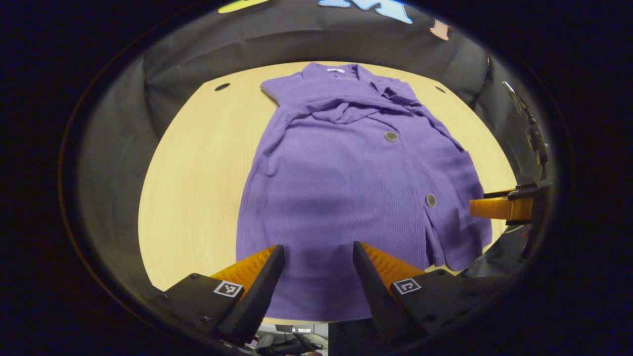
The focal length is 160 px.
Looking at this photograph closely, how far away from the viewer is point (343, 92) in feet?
0.959

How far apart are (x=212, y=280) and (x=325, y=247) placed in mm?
134

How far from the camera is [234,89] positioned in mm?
375

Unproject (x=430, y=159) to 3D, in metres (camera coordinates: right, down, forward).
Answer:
(0.211, -0.046, 0.232)

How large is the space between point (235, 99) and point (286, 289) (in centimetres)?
48.3

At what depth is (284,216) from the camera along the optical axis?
18.9cm

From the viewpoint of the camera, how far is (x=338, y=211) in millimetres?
194

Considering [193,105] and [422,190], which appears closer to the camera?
[422,190]

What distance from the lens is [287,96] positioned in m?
0.292

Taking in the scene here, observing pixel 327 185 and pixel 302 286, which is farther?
pixel 327 185

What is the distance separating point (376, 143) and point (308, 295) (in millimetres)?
273

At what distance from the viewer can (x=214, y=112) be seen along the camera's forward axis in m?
0.314

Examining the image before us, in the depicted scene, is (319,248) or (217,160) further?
(217,160)

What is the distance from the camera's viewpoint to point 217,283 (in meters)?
0.060

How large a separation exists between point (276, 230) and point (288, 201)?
4.4 centimetres

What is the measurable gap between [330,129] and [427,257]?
0.925ft

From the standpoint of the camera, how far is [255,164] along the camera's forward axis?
0.704ft

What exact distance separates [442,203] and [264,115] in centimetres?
38.0

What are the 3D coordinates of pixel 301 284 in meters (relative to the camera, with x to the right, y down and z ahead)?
(-0.016, 0.137, 0.149)

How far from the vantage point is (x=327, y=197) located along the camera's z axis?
0.661 ft

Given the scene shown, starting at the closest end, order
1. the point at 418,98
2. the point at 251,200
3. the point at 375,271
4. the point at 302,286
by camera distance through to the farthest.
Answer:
1. the point at 375,271
2. the point at 302,286
3. the point at 251,200
4. the point at 418,98

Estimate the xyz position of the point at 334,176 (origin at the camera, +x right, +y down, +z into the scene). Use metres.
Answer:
(0.025, -0.008, 0.217)

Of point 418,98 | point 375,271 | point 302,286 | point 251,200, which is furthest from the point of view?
point 418,98
